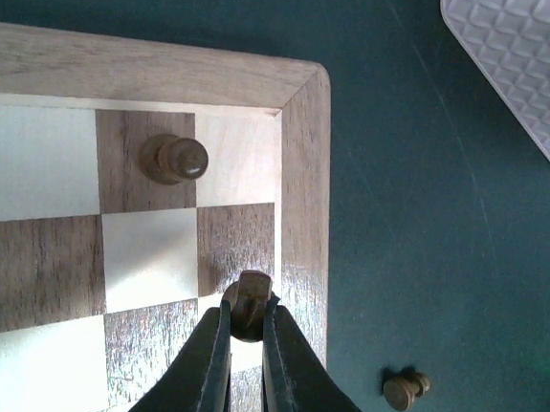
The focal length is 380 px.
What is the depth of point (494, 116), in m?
0.229
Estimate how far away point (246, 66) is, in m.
0.127
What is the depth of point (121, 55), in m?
0.109
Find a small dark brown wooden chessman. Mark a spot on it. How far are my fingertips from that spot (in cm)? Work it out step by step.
Where the fingertips would meet: at (247, 325), depth ≈ 9.6 cm
Small dark brown wooden chessman: at (402, 389), depth ≈ 19.7 cm
Ahead = object depth − fingertip depth = 19.7 − 9.6 = 10.1 cm
Right of the fingertips ≈ 8.2 cm
Down from the fingertips ≈ 7.0 cm
Total distance = √(ahead² + right² + down²) = √(10.1² + 8.2² + 7.0²) = 14.8 cm
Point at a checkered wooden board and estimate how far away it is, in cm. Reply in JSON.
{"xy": [81, 269], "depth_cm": 10.9}
